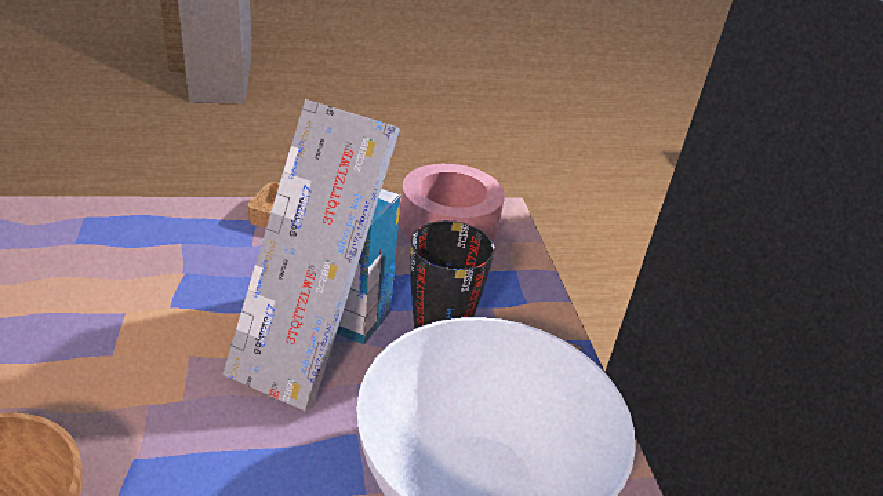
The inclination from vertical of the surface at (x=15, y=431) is 12 degrees.
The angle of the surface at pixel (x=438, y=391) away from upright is 39 degrees.
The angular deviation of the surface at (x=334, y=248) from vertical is 32 degrees.
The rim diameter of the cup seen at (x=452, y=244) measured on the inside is 7 centimeters.
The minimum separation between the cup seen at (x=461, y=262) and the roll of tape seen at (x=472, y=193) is 10 centimeters.
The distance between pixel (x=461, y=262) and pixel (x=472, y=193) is 20 centimeters.
